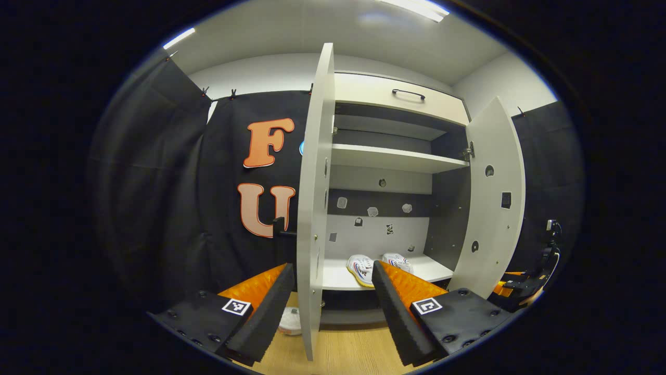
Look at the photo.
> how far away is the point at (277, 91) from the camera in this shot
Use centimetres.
Its depth is about 94.5 cm.
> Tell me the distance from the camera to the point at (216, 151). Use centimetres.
Roughly 85.1 cm from the viewpoint.
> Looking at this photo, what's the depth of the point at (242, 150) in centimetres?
That's 87.3 cm.
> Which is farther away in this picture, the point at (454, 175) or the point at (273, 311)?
It would be the point at (454, 175).
